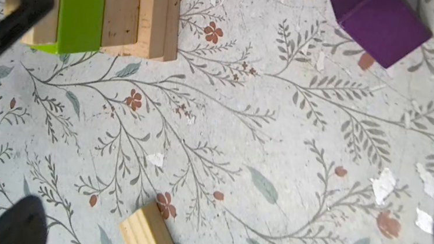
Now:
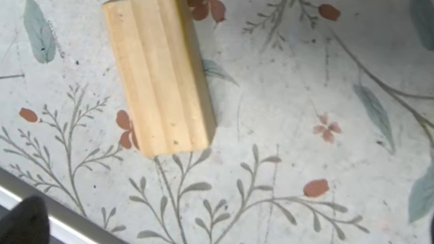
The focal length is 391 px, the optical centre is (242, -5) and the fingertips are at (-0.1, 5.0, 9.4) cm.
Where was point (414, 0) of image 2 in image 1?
[252, 175]
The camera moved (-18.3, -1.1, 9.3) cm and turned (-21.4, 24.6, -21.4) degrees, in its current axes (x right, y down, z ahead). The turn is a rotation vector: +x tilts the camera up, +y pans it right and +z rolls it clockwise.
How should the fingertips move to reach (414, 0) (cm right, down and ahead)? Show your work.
Match in image 1: (252, 175)
Lens distortion: small
Corrected for the turn = (252, 175) rotated by (21.4, -24.6, 21.4) degrees = (41, -12)
Parallax in x = 41 - 414 = -373 px
Pixels from centre = 41 - 242 = -201 px
Depth = (focal length * move right - pixels from centre * move ahead) / parallax = (391 * (-18.3) - (-201) * 9.3) / (-373) = (-7155.3 - (-1869.3)) / (-373) = -5286 / (-373) = 14.2 cm
Right of the camera = (x - centre x) * depth / focal length = (414 - 242) * 14.2 / 391 = 6.2 cm
Down from the camera = (y - centre y) * depth / focal length = (0 - (-5)) * 14.2 / 391 = 0.2 cm
From the fingertips = (right, down, depth) - fingertips = (6.2, 0.2, 14.2) - (-0.1, 5.0, 9.4) = (6.3, -4.8, 4.8) cm
Between the fingers? no
